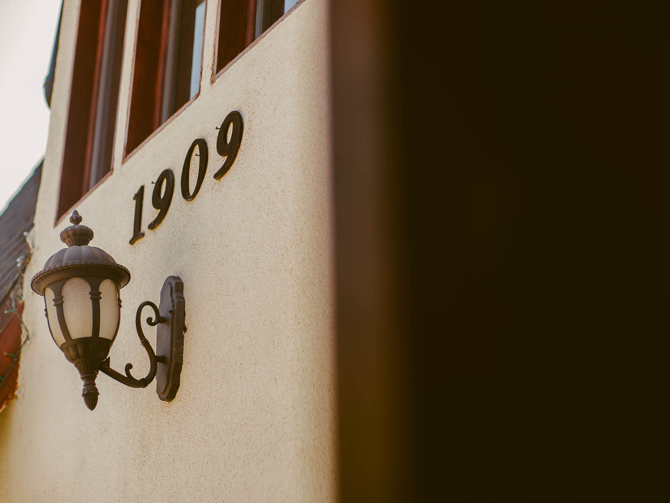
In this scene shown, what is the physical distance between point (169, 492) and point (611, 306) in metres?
1.83

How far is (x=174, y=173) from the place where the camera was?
3.21 metres

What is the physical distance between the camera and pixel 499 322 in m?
2.29

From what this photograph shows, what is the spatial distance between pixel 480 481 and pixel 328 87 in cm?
135

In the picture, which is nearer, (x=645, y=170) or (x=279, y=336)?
(x=279, y=336)

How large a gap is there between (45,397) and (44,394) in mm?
36

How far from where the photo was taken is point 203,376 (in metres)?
2.66

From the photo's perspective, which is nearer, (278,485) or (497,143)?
(278,485)

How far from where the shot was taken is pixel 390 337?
205 cm

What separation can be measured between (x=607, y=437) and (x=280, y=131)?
1591 millimetres

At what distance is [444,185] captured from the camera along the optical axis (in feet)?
7.59

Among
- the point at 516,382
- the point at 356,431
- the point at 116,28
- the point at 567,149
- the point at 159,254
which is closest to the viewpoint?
the point at 356,431

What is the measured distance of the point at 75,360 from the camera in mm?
2692

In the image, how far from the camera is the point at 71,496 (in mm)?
3492

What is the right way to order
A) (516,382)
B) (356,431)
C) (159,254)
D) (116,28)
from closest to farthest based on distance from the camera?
1. (356,431)
2. (516,382)
3. (159,254)
4. (116,28)

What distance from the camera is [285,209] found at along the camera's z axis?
7.81 feet

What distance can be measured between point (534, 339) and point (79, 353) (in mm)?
1695

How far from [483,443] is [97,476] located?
6.52 ft

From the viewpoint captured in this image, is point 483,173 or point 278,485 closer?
point 278,485

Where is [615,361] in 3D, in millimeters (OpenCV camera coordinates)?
(1044, 410, 2558)

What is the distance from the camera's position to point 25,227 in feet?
18.6

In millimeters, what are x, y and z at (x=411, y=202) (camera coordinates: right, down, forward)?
(244, -156, 2197)

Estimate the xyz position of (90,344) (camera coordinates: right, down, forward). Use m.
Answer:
(-0.94, 0.35, 2.67)
